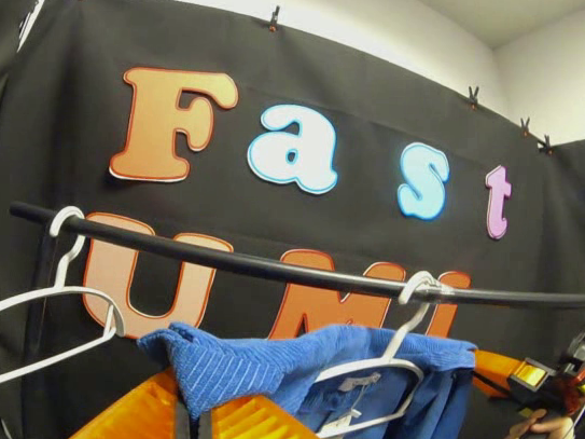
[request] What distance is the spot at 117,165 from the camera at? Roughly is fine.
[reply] 0.65 meters
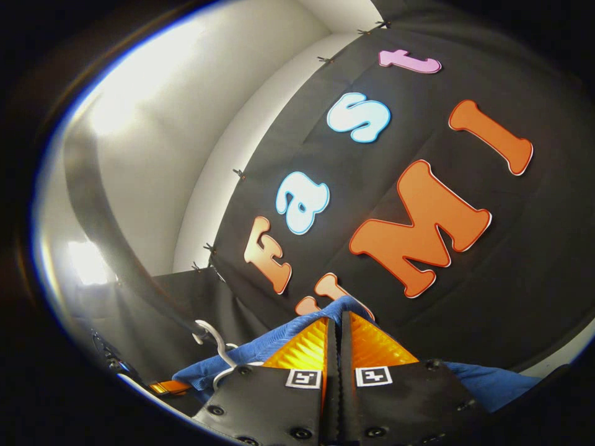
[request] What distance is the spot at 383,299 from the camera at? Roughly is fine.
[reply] 0.56 meters
